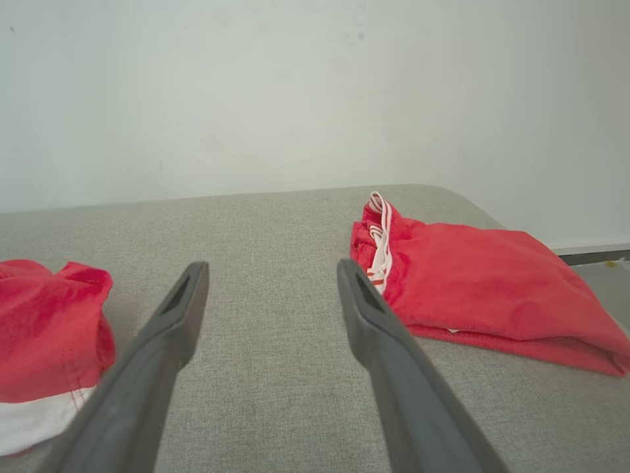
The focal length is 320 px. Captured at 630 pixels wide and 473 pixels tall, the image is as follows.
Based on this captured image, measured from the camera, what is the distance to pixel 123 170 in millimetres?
589

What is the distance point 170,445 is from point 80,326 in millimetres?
93

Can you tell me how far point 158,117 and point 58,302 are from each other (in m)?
0.453

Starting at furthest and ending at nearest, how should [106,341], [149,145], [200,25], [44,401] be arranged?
[149,145]
[200,25]
[106,341]
[44,401]

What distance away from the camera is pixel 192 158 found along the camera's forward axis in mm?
601

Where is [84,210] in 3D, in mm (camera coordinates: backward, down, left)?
(-415, -36, 322)

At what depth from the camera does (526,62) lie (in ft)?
2.008

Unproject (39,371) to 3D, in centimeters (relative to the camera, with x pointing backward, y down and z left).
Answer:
(-16.8, 8.0, 16.1)

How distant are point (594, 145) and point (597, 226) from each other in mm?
241

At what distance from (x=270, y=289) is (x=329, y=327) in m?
0.064

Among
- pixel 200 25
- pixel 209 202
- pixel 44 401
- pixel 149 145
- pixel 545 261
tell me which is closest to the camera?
pixel 44 401

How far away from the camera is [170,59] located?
0.509 meters

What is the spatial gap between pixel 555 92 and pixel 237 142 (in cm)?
62.8

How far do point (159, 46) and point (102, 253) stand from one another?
378 mm

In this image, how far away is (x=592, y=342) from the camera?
0.804 ft

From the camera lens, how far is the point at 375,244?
0.319 m

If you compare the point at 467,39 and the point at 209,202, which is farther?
the point at 467,39

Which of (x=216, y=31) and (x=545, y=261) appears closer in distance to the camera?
(x=545, y=261)

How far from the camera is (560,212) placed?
2.678 ft

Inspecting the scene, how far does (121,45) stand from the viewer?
0.485 metres

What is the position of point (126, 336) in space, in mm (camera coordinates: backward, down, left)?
(-236, 78, 147)

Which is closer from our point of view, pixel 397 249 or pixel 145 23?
pixel 397 249

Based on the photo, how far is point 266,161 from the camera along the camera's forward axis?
2.063 ft
